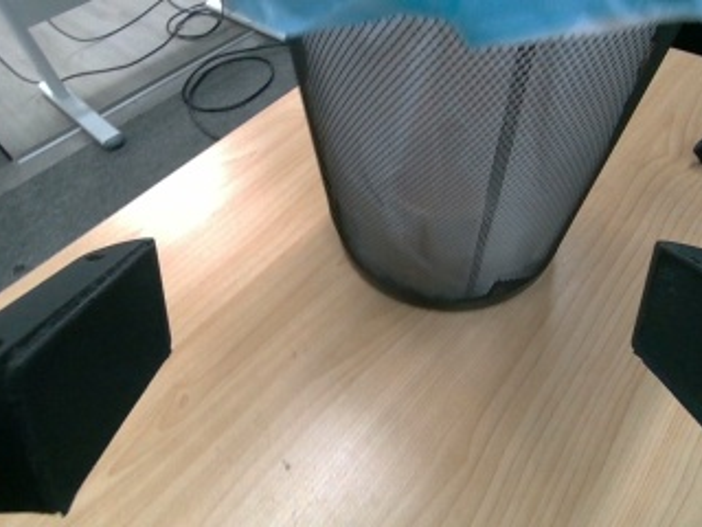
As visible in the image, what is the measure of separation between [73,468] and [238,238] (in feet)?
1.22

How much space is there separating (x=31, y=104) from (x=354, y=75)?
1.94 metres

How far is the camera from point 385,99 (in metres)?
0.23

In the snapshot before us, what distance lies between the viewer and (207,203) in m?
0.46

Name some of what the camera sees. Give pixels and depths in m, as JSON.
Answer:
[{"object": "bin", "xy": [477, 154], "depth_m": 0.243}]

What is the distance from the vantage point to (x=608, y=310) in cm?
35.2

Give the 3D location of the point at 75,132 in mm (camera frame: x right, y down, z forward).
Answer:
(-914, -435, 1615)

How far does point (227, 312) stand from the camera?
15.17 inches

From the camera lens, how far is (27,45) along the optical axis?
5.144ft

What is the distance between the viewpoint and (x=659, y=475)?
0.28 metres

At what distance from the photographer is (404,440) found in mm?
313

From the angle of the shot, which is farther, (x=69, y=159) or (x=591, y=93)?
(x=69, y=159)

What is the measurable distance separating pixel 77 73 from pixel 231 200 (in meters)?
1.80

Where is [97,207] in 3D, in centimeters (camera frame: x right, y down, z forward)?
(-73.1, -16.2, 140.3)

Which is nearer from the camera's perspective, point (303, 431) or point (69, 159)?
point (303, 431)

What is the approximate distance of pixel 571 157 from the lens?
0.26 meters

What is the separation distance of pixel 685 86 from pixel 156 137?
1481 millimetres

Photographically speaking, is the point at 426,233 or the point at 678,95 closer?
the point at 426,233
